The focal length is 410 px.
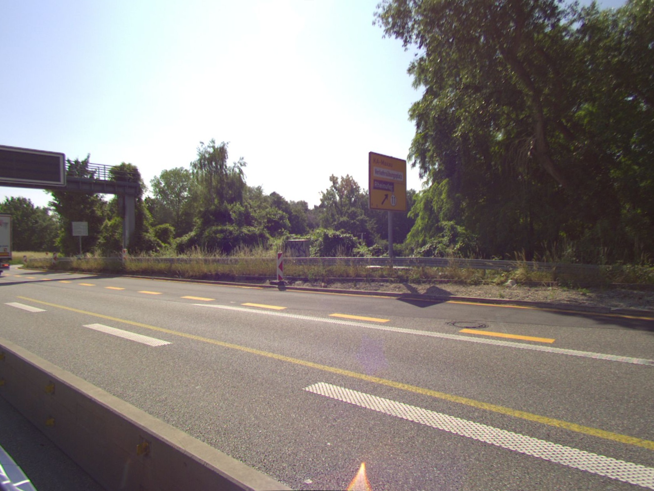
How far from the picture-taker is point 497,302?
10183 mm

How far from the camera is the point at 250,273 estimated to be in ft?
56.7

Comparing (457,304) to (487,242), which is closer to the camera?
(457,304)

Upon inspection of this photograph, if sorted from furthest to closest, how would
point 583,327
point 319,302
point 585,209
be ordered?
1. point 585,209
2. point 319,302
3. point 583,327

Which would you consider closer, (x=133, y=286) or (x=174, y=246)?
(x=133, y=286)

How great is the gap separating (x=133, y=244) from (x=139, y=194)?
12.1 ft

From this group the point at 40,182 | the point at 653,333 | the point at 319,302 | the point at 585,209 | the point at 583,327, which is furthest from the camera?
the point at 40,182

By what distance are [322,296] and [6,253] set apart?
23.2 m

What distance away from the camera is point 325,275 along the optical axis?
15.3 m

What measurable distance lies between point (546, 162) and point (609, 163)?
3202 millimetres

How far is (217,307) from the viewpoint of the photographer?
1058 centimetres

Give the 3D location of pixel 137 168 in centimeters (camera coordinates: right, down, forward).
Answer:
(-1369, -540, 2884)

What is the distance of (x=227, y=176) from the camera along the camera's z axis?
32629 mm

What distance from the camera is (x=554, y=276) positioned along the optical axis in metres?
12.3

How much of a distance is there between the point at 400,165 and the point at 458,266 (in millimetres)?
4124

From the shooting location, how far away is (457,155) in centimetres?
2064

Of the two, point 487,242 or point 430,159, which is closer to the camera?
point 487,242

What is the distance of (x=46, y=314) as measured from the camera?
380 inches

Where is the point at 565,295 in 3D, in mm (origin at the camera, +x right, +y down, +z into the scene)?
(6205, 1270, 10881)

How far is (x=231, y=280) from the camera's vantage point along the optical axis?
1797cm

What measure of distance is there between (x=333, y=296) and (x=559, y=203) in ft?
40.5

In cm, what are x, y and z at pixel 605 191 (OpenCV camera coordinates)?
(1143, -216, 1719)

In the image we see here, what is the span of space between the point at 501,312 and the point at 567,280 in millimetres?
4418
